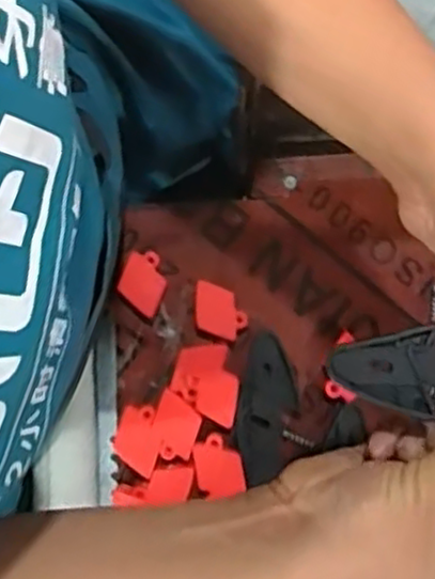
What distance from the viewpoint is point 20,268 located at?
261mm

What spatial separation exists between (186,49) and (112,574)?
12.83 inches

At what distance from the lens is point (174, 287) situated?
51.1 centimetres

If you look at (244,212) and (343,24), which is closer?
(343,24)

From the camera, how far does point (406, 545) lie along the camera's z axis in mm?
339

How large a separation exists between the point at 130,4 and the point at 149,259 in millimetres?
179

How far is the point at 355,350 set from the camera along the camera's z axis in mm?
351

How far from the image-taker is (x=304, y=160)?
1.655 feet

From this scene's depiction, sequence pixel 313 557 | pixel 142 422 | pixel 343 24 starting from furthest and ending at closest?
pixel 142 422 → pixel 313 557 → pixel 343 24

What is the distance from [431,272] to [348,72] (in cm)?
23.3

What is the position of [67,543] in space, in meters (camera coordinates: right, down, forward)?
(-0.067, 0.111, 0.368)

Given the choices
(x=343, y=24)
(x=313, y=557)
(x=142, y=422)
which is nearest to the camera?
(x=343, y=24)

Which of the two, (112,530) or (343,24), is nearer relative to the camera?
(343,24)

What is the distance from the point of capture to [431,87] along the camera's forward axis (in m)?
0.30

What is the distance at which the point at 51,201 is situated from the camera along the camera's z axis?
267mm

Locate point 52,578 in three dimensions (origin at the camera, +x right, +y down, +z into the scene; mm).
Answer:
(-70, 122, 357)

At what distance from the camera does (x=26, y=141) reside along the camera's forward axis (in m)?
0.24

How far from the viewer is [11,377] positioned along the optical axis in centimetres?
26.4

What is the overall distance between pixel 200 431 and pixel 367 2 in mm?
309

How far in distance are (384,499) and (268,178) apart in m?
0.24

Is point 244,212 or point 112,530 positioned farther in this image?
point 244,212

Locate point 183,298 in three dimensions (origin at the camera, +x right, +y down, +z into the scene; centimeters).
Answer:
(-2.2, 0.4, 51.1)

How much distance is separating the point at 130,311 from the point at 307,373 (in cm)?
12.5
